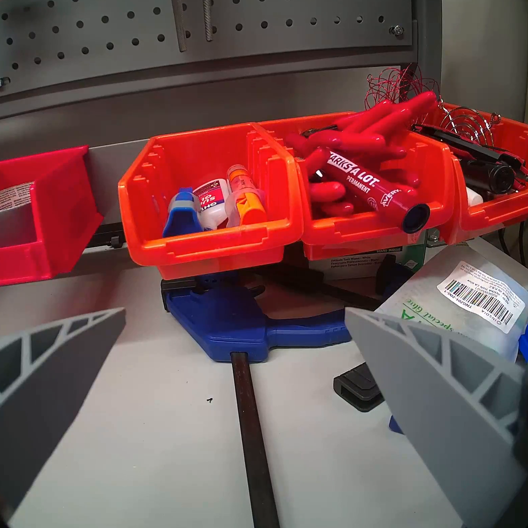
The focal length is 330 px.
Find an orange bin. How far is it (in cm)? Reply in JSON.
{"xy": [176, 161], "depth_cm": 31.9}
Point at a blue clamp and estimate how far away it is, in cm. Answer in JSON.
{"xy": [221, 314], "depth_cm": 27.4}
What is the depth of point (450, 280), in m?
0.238
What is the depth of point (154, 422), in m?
0.213
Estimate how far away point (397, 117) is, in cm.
22.3
